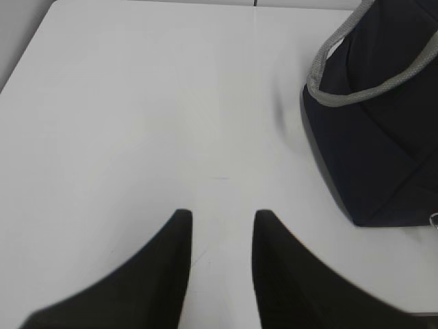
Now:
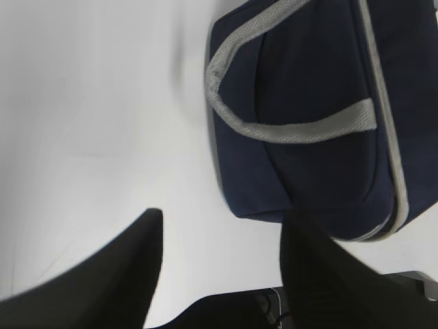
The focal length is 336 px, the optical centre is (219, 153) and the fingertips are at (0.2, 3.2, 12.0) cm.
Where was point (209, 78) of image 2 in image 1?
[309, 81]
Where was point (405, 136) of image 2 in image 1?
out of view
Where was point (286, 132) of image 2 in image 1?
[386, 83]
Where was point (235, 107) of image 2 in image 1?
[334, 92]
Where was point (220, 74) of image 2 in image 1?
[317, 78]
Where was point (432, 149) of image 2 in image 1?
out of view
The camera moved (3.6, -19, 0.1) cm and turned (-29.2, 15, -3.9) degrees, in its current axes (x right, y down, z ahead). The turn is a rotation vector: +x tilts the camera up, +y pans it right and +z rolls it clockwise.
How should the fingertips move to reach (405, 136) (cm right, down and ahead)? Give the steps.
Same point in image 1: out of view, so can't triangulate
Estimated depth ~ 30.4 cm
Right of the camera = (x - centre x) * depth / focal length = (405 - 219) * 30.4 / 336 = 16.8 cm
Down from the camera = (y - centre y) * depth / focal length = (136 - 153) * 30.4 / 336 = -1.5 cm
Offset = (right, down, depth) - fingertips = (16.8, -1.5, 30.4) - (0.2, 3.2, 12.0) = (16.6, -4.7, 18.4) cm
Would closing now pinch that exact spot? no
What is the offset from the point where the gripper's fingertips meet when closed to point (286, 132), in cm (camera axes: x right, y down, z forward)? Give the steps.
Same point in image 1: (386, 83)
Lens distortion: small
With the camera's turn undone = (386, 83) rotated by (29.2, -15, 3.9) degrees = (325, -106)
Shift in y = -106 - 132 = -238 px
Pixels from centre = -106 - 153 = -259 px
Depth = (focal length * move down - pixels from centre * move ahead) / shift = (336 * (-19) - (-259) * 0.1) / (-238) = (-6384 - (-25.9)) / (-238) = -6358.1 / (-238) = 26.7 cm
Right of the camera = (x - centre x) * depth / focal length = (286 - 219) * 26.7 / 336 = 5.3 cm
Down from the camera = (y - centre y) * depth / focal length = (132 - 153) * 26.7 / 336 = -1.7 cm
Offset = (right, down, depth) - fingertips = (5.3, -1.7, 26.7) - (0.2, 3.2, 12.0) = (5.1, -4.9, 14.7) cm
Would closing now pinch that exact spot? no
